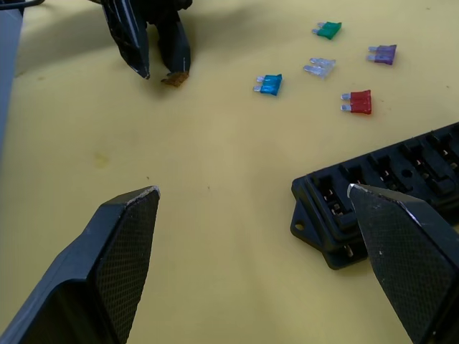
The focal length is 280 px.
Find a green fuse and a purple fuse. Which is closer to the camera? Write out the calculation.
Green fuse: at (328, 29), depth ~ 23.1 cm
Purple fuse: at (384, 55), depth ~ 20.9 cm
Depths: 20.9 < 23.1
Answer: purple fuse
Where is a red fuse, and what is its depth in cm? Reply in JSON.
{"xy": [361, 99], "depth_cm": 18.8}
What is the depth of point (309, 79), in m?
0.213
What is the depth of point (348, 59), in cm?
22.0
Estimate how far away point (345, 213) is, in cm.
13.0
